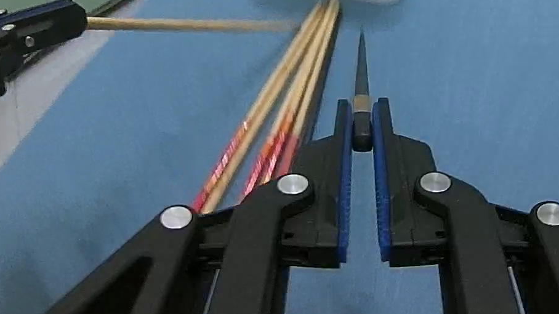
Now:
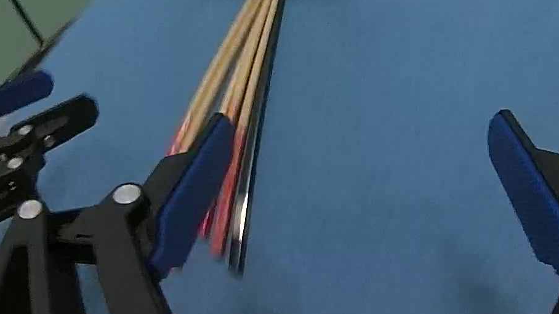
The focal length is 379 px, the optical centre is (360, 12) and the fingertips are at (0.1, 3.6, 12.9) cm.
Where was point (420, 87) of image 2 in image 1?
[447, 119]
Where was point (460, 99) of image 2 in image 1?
[476, 139]
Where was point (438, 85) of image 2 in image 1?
[462, 120]
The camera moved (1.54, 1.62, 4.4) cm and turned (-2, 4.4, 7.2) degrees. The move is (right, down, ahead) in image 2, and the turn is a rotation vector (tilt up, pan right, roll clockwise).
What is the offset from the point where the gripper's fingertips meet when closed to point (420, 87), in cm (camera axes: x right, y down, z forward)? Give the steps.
Same point in image 1: (447, 119)
Lens distortion: small
Without the rotation = (447, 119) rotated by (2, -4.4, -7.2) degrees = (428, 94)
Parallax in x = 428 - 420 = 8 px, too small to triangulate
Estimated depth: about 22.3 cm
Right of the camera = (x - centre x) * depth / focal length = (420 - 360) * 22.3 / 379 = 3.5 cm
Down from the camera = (y - centre y) * depth / focal length = (87 - 12) * 22.3 / 379 = 4.4 cm
Offset = (right, down, depth) - fingertips = (3.5, 4.4, 22.3) - (0.1, 3.6, 12.9) = (3.4, 0.8, 9.4) cm
Between the fingers? no
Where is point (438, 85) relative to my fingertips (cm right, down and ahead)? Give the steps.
Same point in image 1: (462, 120)
Lens distortion: small
Without the rotation = (462, 120) rotated by (2, -4.4, -7.2) degrees = (442, 93)
Parallax in y = 93 - 85 = 8 px, too small to triangulate
Estimated depth: about 22.2 cm
Right of the camera: about 4.7 cm
Down from the camera: about 4.4 cm
Offset = (right, down, depth) - fingertips = (4.7, 4.4, 22.2) - (0.1, 3.6, 12.9) = (4.6, 0.8, 9.3) cm
Between the fingers? no
